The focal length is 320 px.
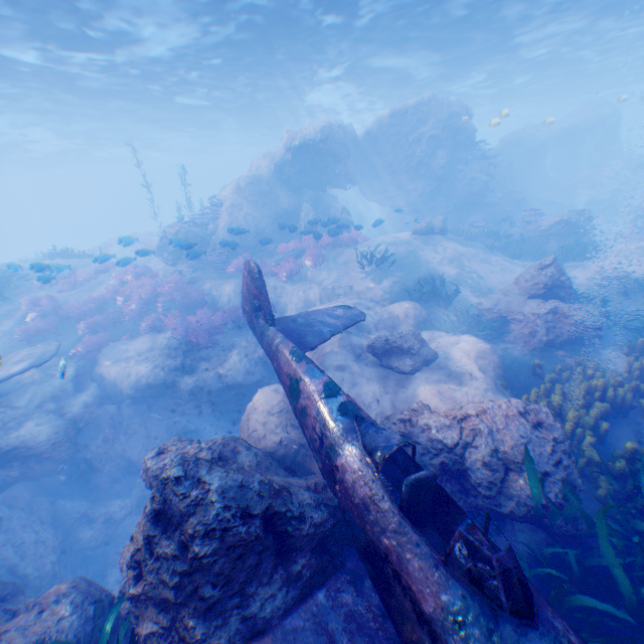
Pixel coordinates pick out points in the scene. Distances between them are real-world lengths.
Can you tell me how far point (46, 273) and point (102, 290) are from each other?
6.57m

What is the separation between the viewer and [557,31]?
20.3 meters

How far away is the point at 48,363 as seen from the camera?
12891 millimetres

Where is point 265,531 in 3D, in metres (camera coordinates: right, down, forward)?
(-0.69, 2.55, 3.92)

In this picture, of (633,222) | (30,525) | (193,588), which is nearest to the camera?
(193,588)

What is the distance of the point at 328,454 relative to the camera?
15.3 ft

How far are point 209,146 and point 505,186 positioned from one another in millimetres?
42665

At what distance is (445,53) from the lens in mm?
21969

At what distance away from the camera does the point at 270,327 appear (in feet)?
23.7

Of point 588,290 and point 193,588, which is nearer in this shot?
point 193,588

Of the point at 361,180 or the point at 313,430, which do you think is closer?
the point at 313,430

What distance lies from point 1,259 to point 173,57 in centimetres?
5281

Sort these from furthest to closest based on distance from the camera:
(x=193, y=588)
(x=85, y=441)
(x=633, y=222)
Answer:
1. (x=633, y=222)
2. (x=85, y=441)
3. (x=193, y=588)

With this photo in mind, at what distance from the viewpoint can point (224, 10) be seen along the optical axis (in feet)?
46.6

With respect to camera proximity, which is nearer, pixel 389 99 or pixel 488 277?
pixel 488 277

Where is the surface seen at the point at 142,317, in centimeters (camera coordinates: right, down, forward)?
(-855, -22, 1534)

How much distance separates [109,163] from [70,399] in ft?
196

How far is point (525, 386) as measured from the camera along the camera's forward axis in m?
8.02

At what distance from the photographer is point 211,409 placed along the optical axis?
1258cm

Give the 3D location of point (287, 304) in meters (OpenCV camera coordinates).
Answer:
(-1.58, -0.80, 14.65)

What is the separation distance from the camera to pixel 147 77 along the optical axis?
2064 centimetres

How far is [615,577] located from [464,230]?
18535 mm

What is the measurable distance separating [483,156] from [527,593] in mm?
26241
